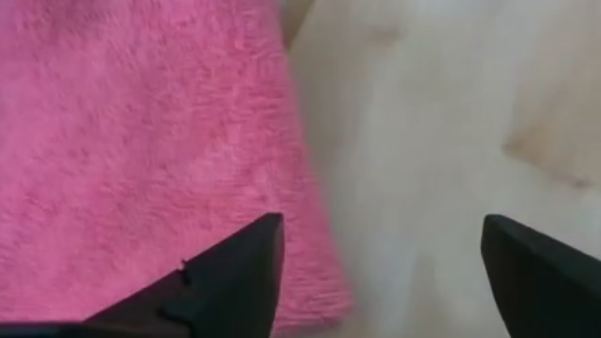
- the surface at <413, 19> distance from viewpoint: 17.5 centimeters
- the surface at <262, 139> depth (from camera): 15.3 centimeters
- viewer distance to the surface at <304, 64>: 17.0 centimeters
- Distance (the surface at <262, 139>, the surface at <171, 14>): 5.9 centimeters
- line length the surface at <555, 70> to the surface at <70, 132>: 18.5 centimeters
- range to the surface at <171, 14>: 16.4 centimeters
